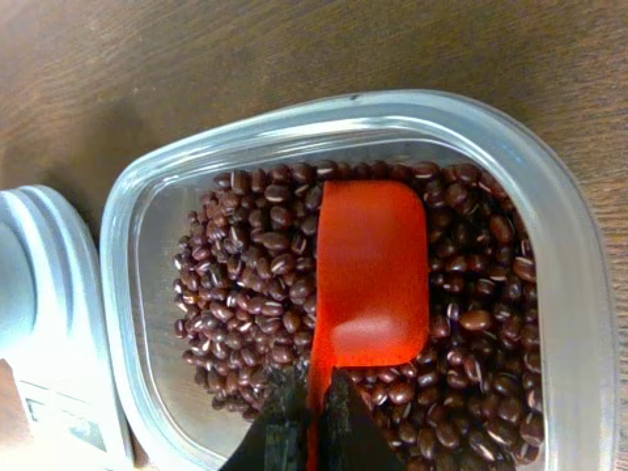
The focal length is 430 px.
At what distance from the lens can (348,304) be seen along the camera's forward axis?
0.107 metres

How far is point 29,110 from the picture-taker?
367 millimetres

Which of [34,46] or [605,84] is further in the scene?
[34,46]

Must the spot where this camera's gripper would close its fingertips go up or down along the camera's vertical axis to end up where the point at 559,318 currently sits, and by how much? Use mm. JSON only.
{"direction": "up", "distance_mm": 20}

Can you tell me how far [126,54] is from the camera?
272 millimetres

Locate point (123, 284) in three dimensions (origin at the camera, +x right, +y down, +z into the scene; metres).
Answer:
(-0.071, 0.018, 0.161)

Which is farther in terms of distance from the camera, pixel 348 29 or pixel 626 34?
pixel 348 29

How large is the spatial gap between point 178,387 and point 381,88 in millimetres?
145

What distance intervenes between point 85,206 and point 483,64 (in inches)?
11.51

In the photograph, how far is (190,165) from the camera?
0.135 metres

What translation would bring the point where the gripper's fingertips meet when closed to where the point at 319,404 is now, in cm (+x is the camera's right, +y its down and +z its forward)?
(-0.1, -0.3, -1.7)

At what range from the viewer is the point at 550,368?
75 mm

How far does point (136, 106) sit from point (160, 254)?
145 millimetres

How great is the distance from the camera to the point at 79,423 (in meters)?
0.324

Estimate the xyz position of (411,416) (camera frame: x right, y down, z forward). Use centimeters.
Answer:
(2.8, 5.1, 12.0)

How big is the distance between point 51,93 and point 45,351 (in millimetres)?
199

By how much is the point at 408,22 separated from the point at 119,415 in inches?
12.28

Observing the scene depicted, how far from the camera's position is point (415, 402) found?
119mm

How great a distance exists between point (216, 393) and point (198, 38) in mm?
182

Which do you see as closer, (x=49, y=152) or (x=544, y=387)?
(x=544, y=387)

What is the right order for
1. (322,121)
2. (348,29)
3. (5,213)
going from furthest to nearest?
1. (5,213)
2. (348,29)
3. (322,121)

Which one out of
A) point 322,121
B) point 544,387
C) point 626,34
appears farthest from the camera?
point 626,34

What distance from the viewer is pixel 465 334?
4.37 inches

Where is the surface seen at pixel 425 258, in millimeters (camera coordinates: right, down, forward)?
(30, 6, 112)

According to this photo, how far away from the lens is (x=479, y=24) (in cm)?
14.4

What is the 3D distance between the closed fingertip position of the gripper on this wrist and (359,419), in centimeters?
2.7

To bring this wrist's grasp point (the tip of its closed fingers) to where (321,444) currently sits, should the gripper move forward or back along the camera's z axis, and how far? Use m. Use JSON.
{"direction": "back", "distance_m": 0.022}
